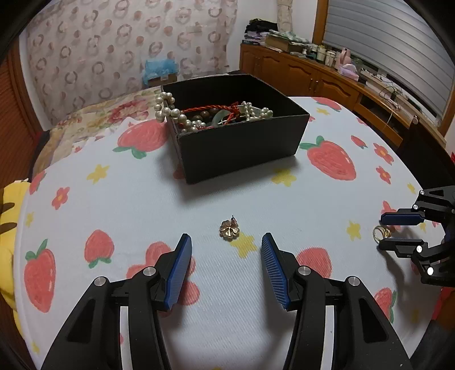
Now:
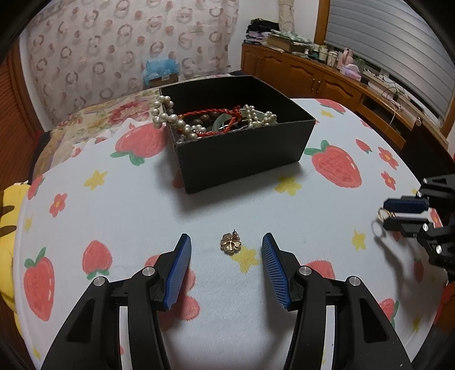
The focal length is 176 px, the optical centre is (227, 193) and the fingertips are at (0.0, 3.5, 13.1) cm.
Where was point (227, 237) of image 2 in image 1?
[226, 223]
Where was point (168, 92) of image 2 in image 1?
[169, 89]
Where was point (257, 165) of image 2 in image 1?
[254, 157]
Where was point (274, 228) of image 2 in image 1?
[271, 220]
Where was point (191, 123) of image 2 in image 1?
[191, 119]
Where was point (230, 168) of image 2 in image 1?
[229, 160]
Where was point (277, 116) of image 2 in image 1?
[273, 112]
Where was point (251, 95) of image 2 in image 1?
[249, 93]
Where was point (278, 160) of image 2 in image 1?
[274, 154]
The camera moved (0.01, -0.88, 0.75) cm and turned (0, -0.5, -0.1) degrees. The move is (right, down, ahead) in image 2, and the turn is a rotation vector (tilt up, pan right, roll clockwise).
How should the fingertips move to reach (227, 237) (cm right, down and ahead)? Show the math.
Same point in image 1: (226, 223)
Lens distortion: small
With the camera's turn undone = (226, 223) rotated by (0, 0.5, 0.1) degrees = (227, 223)
Parallax in y = 223 - 237 = -14 px
Pixels from centre = 223 - 193 = 30 px
Depth = (focal length * move down - pixels from centre * move ahead) / parallax = (176 * (-0.88) - 30 * 0.75) / (-14) = (-154.88 - 22.5) / (-14) = -177.38 / (-14) = 12.7 cm
Right of the camera = (x - centre x) * depth / focal length = (227 - 227) * 12.7 / 176 = 0.0 cm
Down from the camera = (y - centre y) * depth / focal length = (237 - 193) * 12.7 / 176 = 3.2 cm
Offset = (right, down, depth) - fingertips = (0.0, 3.2, 12.7) - (0.0, 3.5, 13.1) = (0.0, -0.3, -0.4) cm
Between the fingers? yes
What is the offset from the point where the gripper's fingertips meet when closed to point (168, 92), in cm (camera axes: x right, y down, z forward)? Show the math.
Same point in image 1: (169, 89)
Lens distortion: too large to triangulate
Depth ~ 17.7 cm
Right of the camera ~ -7.1 cm
Down from the camera ~ -12.2 cm
Offset = (right, down, depth) - fingertips = (-7.1, -12.2, 17.7) - (0.0, 3.5, 13.1) = (-7.1, -15.7, 4.6) cm
Between the fingers? no
